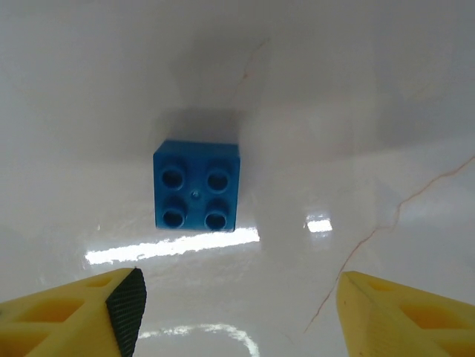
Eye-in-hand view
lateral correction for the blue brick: left
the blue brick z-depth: 10.6 cm
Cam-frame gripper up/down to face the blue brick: up
